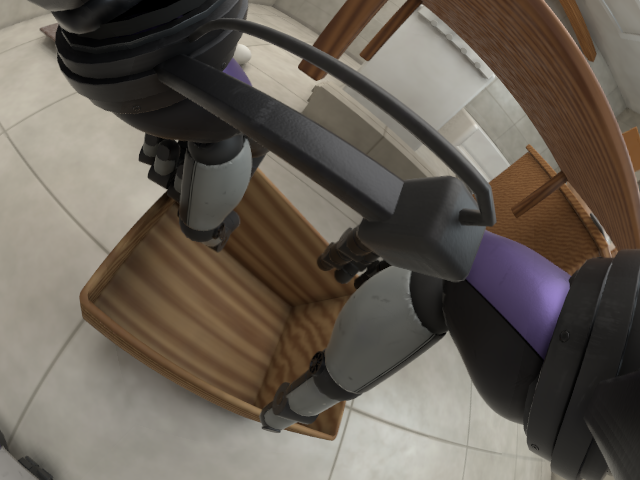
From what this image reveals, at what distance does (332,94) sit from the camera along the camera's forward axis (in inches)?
43.55

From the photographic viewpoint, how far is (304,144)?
0.200 ft

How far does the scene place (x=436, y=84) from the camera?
1.431 metres

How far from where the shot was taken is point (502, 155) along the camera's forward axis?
284.8 centimetres

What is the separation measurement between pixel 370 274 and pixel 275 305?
314 millimetres

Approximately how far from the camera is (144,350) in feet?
0.620

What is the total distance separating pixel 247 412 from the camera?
270 millimetres

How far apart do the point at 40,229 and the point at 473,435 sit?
4.805 ft

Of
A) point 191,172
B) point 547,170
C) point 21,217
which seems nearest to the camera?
point 191,172

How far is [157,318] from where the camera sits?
38.2 centimetres

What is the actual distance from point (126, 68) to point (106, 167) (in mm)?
661

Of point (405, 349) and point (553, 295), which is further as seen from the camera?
point (405, 349)

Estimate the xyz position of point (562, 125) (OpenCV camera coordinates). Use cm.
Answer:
(76.2, -36.0, 56.1)

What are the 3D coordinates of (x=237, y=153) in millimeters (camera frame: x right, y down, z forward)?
(-56, -59, 174)

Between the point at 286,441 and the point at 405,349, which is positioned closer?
the point at 405,349

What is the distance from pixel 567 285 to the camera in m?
0.068

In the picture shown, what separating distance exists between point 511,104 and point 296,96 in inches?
116.39

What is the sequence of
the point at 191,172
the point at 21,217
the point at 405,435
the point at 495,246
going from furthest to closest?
the point at 405,435 > the point at 21,217 > the point at 191,172 > the point at 495,246

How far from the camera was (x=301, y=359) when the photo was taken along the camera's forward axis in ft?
1.544

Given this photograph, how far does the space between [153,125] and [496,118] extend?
3792 mm

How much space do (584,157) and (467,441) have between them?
105.8cm

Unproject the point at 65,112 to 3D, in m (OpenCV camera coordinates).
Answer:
(-0.746, -0.374, 0.485)

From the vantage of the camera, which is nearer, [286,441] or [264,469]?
[264,469]
